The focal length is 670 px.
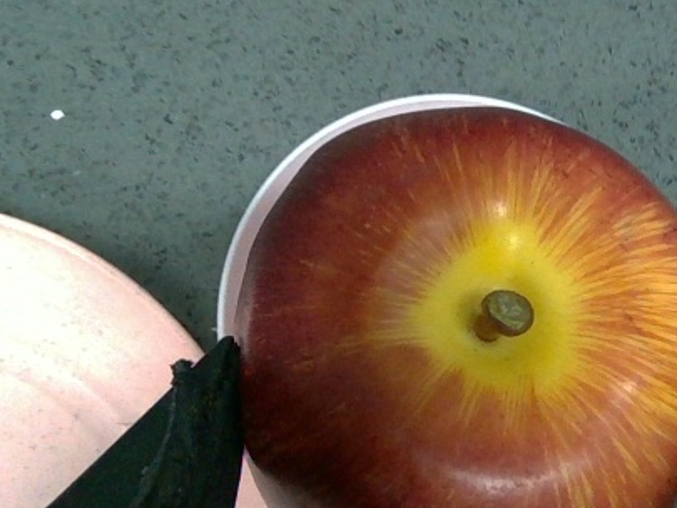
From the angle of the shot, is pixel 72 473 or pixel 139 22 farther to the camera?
pixel 139 22

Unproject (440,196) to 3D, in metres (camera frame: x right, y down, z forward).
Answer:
(0.014, -0.008, 0.092)

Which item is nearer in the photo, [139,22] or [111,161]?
[111,161]

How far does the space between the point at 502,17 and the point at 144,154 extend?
14.0cm

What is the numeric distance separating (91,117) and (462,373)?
185 millimetres

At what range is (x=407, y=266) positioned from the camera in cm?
8.9

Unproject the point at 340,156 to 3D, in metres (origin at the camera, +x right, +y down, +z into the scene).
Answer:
(0.000, -0.015, 0.100)

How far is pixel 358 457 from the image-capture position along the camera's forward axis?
85 millimetres

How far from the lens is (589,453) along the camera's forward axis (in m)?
0.08

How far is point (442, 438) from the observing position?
8.3cm

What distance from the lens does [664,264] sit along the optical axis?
90 millimetres

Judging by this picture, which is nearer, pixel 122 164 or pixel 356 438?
pixel 356 438

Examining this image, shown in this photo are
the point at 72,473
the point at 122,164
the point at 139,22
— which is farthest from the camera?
the point at 139,22

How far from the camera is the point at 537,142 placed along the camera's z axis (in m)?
0.10

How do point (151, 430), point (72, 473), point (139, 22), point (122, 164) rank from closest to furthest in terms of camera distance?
point (151, 430)
point (72, 473)
point (122, 164)
point (139, 22)

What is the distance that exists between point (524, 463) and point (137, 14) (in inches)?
8.66

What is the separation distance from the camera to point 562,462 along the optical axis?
0.08 meters

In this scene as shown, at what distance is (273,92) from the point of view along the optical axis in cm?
23.6

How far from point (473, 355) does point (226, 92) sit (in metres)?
0.17

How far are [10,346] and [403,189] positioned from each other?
0.15 m

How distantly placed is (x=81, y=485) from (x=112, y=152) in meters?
0.17

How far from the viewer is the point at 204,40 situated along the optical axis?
0.24 metres

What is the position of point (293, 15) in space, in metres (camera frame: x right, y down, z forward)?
(-0.016, -0.088, 0.247)
